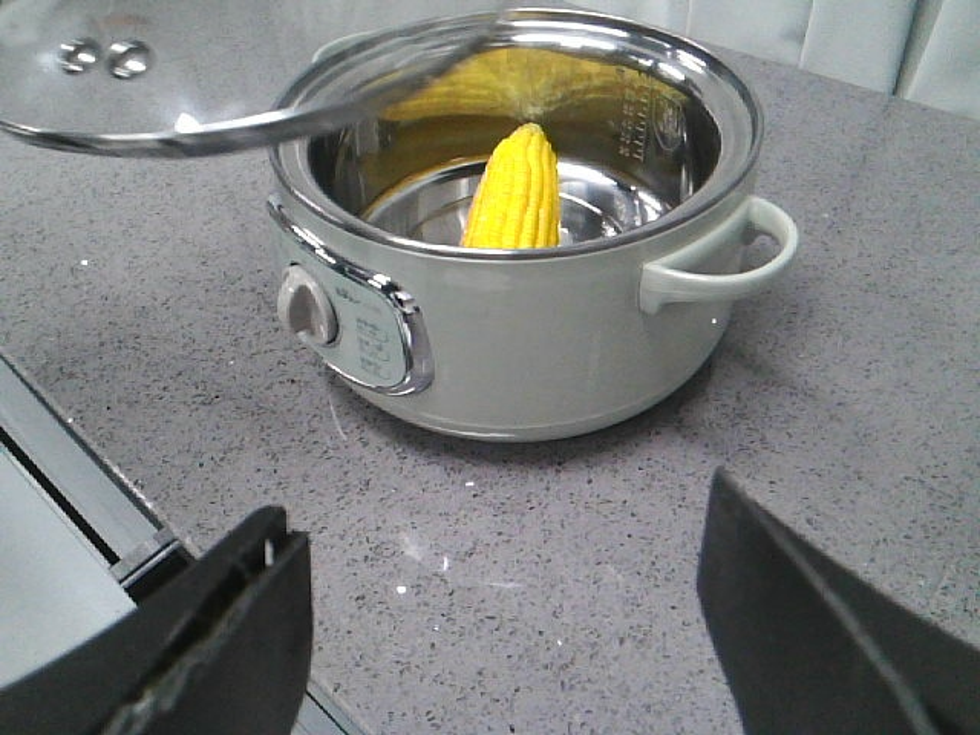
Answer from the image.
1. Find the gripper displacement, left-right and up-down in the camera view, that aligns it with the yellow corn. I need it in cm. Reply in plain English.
Just 0.9 centimetres right and 0.9 centimetres up.
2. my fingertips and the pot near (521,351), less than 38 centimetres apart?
Yes
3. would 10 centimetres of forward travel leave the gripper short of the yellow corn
Yes
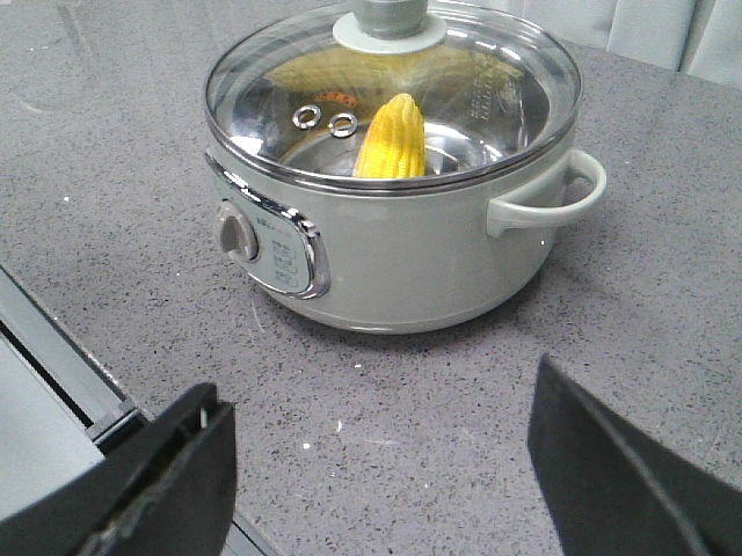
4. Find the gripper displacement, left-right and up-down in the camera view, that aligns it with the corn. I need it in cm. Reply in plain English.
Just 1.2 centimetres right and 1.2 centimetres up.
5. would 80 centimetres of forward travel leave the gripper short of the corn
No
